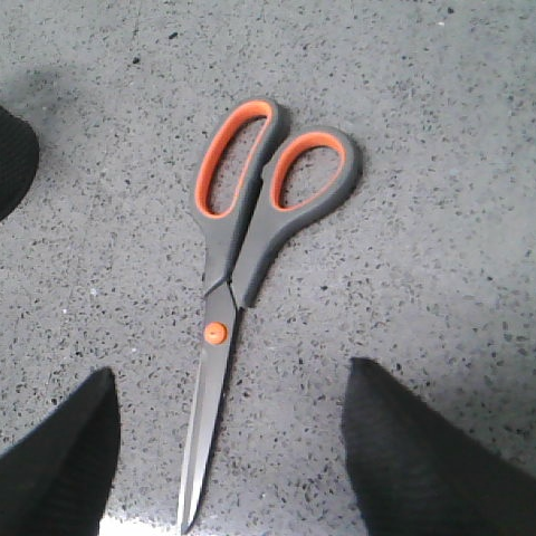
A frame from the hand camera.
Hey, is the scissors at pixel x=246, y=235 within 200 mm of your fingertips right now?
Yes.
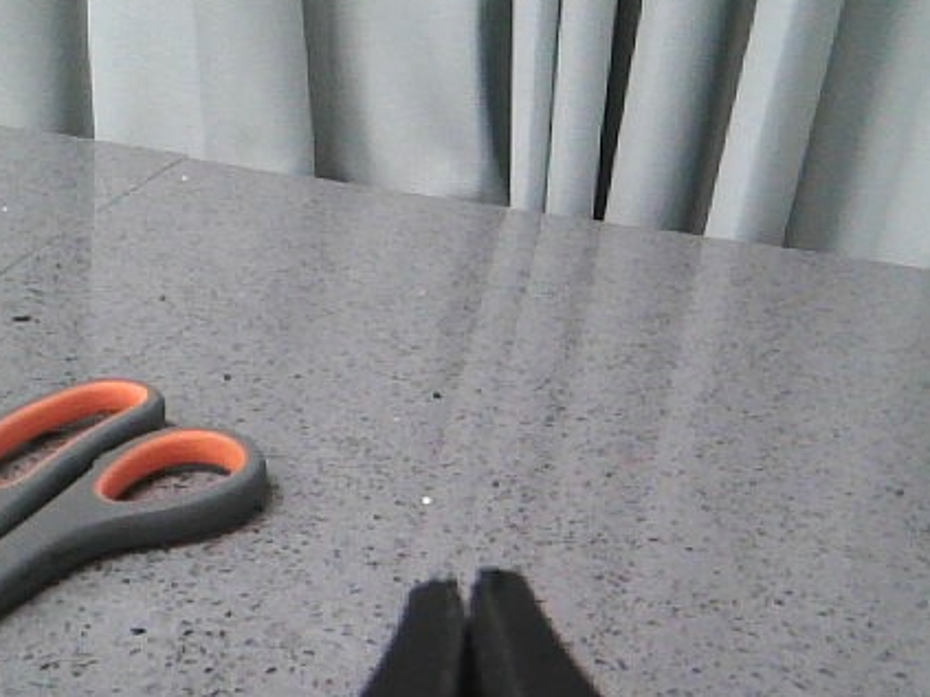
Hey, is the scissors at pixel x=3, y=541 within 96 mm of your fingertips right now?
No.
